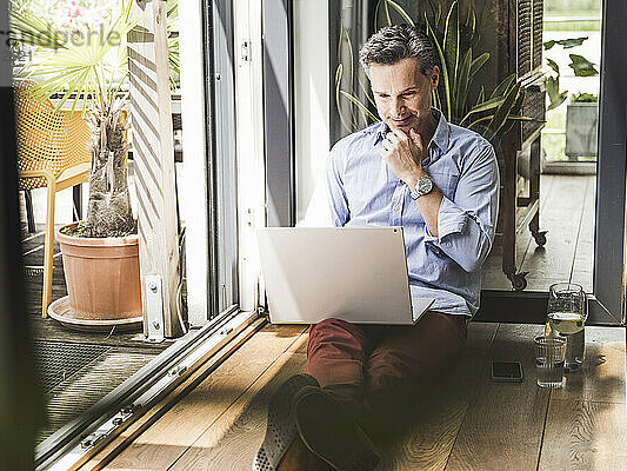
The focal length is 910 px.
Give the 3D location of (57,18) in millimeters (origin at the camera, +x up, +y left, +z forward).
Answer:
(534, 631, 2242)

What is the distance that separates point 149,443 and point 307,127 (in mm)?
1545

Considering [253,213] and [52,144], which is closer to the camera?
[52,144]

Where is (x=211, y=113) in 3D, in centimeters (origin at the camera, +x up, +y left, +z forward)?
(46, 39, 347)

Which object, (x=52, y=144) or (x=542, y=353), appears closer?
(x=52, y=144)

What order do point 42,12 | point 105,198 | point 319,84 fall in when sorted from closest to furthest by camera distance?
point 42,12, point 105,198, point 319,84

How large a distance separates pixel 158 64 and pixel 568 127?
1.52 metres

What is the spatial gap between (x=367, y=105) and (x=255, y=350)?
101 centimetres

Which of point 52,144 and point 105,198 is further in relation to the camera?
point 105,198

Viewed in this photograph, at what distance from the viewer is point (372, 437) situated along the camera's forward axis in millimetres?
2481

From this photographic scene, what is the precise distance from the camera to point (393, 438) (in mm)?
2532

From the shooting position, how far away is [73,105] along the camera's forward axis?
2.51m

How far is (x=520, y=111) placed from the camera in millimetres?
3414

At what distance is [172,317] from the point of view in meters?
3.32

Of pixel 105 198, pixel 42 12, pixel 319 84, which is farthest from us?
pixel 319 84

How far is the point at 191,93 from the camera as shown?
337cm

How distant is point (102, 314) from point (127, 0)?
3.24 ft

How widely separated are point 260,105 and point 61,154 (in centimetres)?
136

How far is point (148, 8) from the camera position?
3023mm

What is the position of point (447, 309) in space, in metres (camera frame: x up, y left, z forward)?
(-0.25, -0.46, 3.12)

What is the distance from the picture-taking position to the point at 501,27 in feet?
11.0

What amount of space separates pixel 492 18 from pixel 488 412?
147 centimetres

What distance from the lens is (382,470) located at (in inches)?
91.2
